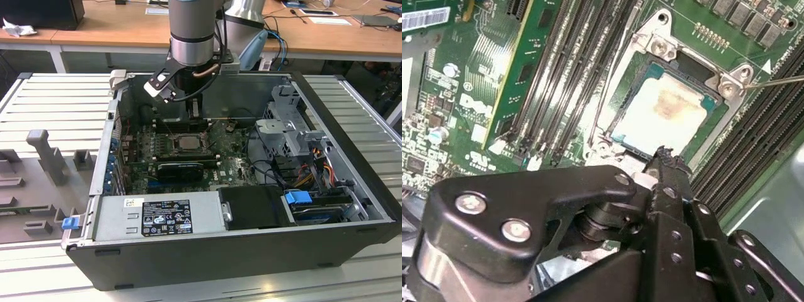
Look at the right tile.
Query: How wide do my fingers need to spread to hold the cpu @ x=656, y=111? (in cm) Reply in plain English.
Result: Width-wise, the cpu @ x=656, y=111 comes in at 4.3 cm.
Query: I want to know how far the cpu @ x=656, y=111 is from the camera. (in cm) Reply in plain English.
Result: The distance between the lens and the cpu @ x=656, y=111 is 18.8 cm.
